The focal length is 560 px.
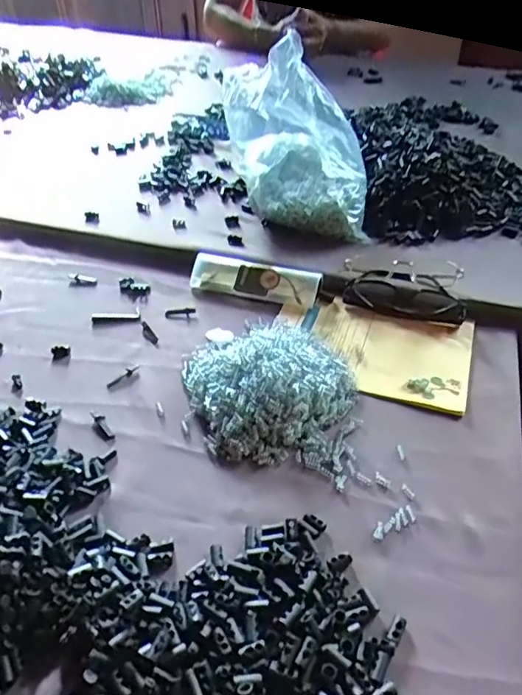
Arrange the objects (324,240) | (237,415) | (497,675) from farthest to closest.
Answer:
(324,240) > (237,415) > (497,675)

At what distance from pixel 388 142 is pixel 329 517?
63.2 cm

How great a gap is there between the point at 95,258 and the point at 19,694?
1.658 feet

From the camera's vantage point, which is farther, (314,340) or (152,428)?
(314,340)

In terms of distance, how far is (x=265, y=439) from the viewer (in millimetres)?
493

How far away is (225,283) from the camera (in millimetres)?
669

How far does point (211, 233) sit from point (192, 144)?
30.2 centimetres

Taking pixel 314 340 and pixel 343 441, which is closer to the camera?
pixel 343 441

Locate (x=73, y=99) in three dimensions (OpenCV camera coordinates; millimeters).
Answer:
(-394, -521, 1168)

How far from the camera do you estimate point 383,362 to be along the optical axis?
1.892 feet

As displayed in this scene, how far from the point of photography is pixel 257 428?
0.494 metres

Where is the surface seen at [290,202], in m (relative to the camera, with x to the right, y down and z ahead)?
(0.039, -0.189, 0.722)

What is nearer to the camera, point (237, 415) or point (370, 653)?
point (370, 653)

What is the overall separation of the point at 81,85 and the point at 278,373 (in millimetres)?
977

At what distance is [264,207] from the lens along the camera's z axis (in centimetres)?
72.3

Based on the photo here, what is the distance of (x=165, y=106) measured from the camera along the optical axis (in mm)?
1130

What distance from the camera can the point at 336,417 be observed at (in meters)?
0.517

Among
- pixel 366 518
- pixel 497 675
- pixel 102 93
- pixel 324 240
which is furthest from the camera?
pixel 102 93

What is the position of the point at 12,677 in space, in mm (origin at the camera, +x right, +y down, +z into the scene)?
(-161, 214, 360)

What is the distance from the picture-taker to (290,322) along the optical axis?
2.050ft

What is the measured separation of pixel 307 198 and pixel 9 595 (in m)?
0.550

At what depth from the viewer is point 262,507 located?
1.501 feet

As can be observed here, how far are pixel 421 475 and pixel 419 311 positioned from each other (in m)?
0.219
